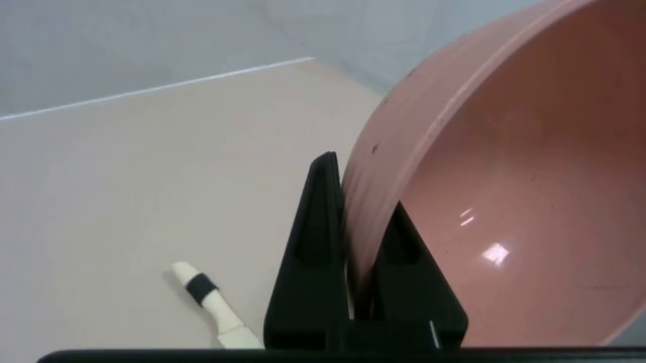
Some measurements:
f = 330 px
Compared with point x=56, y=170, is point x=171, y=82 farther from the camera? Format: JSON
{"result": true}
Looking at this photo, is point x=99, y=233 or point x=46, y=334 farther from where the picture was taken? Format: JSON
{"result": "point x=99, y=233"}
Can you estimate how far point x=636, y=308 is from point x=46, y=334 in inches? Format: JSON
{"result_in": 16.7}
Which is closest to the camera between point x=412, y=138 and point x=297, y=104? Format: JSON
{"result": "point x=412, y=138"}
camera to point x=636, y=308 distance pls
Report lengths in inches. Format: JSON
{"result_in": 5.2}
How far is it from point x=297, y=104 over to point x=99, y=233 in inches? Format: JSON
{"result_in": 17.5}
